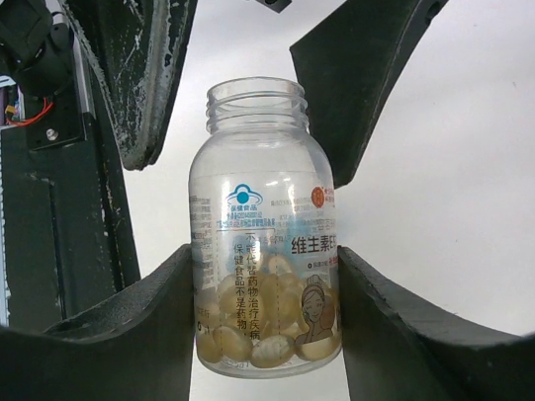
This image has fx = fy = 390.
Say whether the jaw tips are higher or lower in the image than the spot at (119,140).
lower
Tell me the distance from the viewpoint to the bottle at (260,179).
11.5 cm
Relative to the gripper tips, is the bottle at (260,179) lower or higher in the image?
higher
